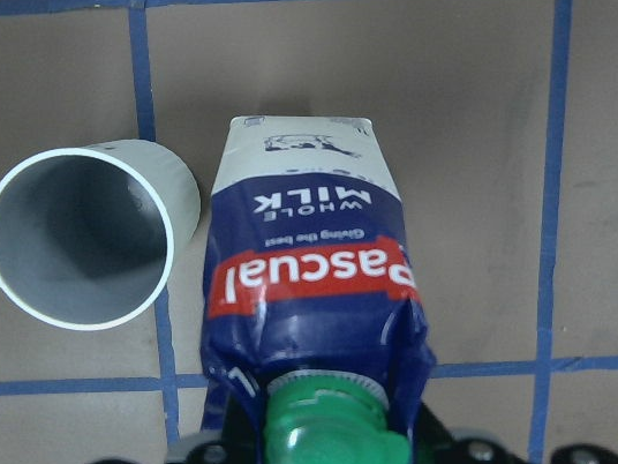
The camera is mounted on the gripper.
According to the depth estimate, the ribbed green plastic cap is 4.7in from the camera.
